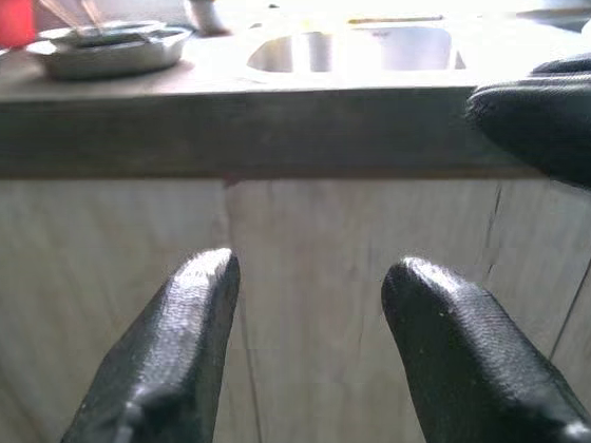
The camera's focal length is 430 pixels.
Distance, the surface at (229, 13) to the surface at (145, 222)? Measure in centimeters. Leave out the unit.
46.1
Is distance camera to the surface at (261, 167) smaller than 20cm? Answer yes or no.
no
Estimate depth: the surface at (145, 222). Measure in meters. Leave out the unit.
0.481
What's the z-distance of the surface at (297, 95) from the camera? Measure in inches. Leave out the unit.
14.8
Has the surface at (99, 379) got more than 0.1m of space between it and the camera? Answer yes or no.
no
